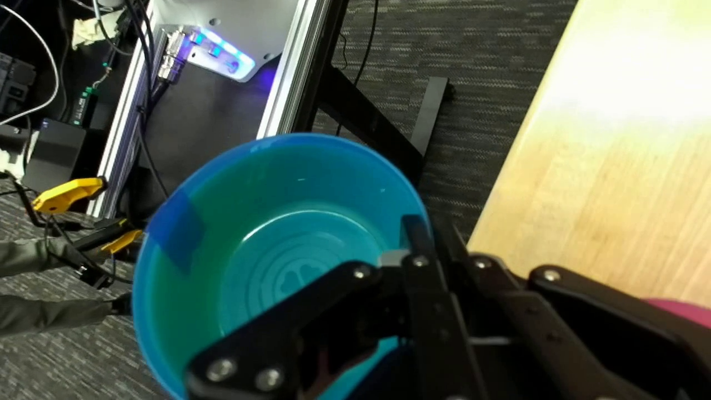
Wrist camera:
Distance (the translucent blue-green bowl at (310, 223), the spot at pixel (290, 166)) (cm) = 3
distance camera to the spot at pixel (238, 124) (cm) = 50
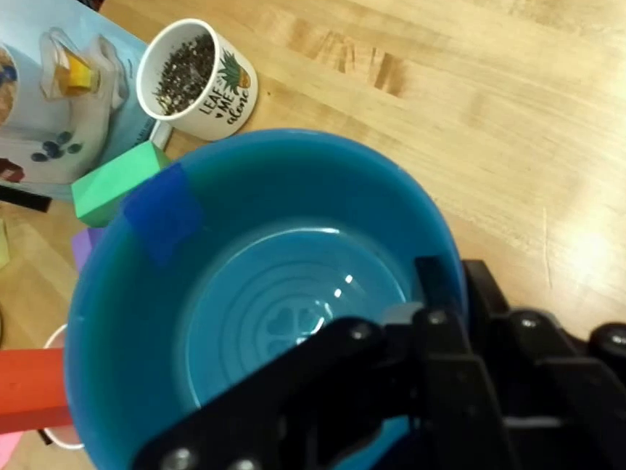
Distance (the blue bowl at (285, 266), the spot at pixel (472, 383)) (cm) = 13
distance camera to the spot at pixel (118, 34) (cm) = 46
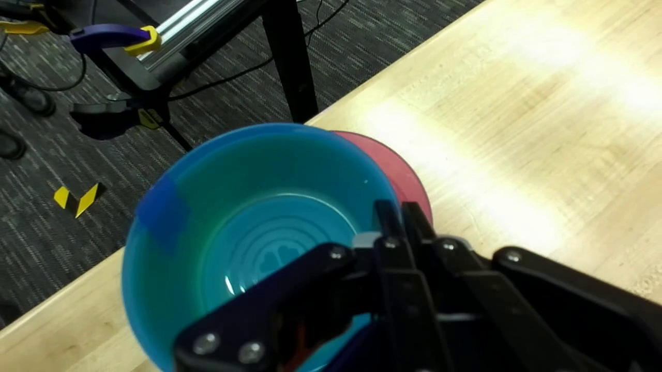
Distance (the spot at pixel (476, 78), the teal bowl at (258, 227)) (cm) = 21
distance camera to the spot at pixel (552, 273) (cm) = 11
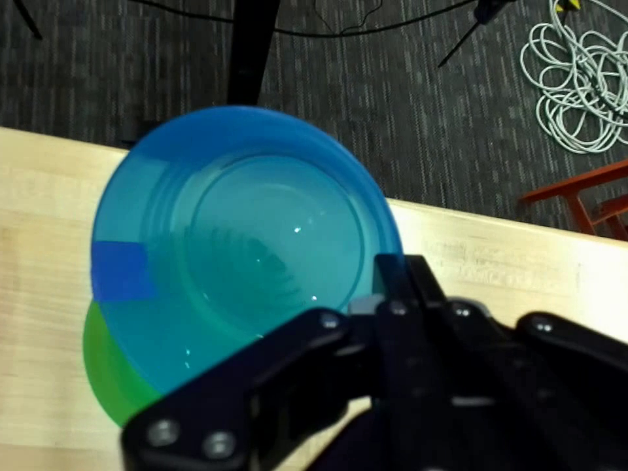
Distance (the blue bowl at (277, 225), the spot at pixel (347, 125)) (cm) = 126
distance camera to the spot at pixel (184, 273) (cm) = 19
